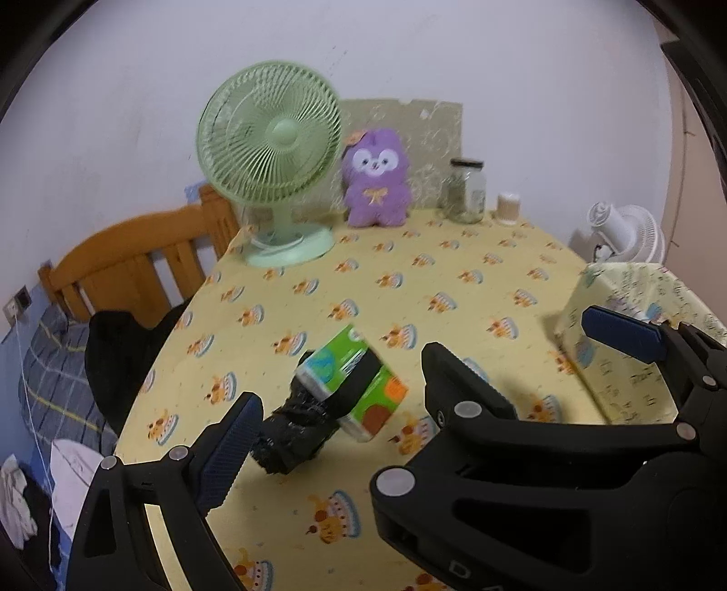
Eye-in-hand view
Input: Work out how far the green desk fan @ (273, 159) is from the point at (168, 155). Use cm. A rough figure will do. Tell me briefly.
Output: About 44 cm, straight-line.
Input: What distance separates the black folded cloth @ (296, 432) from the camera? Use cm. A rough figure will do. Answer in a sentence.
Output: I'd say 17 cm.
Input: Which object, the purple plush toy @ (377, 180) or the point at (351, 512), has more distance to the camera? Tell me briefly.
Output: Farther: the purple plush toy @ (377, 180)
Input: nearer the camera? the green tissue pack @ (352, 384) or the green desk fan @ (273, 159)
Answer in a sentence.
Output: The green tissue pack is the nearer one.
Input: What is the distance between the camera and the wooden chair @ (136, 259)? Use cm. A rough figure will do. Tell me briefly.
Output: Close to 58 cm.
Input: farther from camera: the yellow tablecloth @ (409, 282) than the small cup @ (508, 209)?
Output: no
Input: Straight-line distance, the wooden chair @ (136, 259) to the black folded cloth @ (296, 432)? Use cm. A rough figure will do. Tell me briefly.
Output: Around 77 cm.
